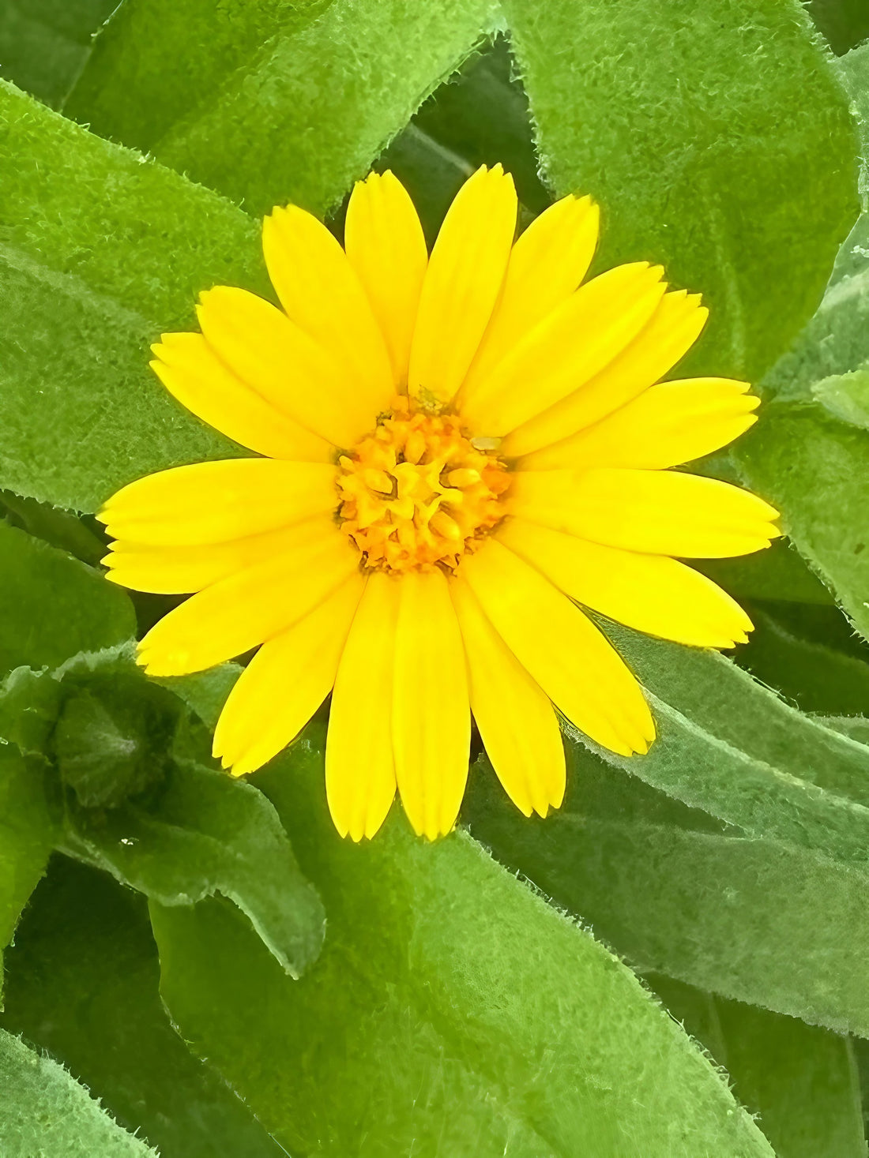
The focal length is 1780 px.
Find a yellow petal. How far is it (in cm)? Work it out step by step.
Position in the image: (430, 704)
Edges: (425, 572), (432, 838)
Size in the image = sqrt((432 - 425)**2 + (838 - 572)**2) = 266 px
Real size ~ 1.4 cm
Distance = focal length * real size / size in the image = 1780 * 1.4 / 266 = 9.4 cm
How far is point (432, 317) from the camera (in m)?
0.090
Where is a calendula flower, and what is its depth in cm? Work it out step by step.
Position in the image: (439, 500)
Edges: (240, 773), (597, 212)
Size in the image = sqrt((597 - 240)**2 + (773 - 212)**2) = 665 px
Real size ~ 3.4 cm
Distance = focal length * real size / size in the image = 1780 * 3.4 / 665 = 9.1 cm
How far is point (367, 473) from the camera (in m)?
0.095
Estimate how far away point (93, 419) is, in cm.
9.4
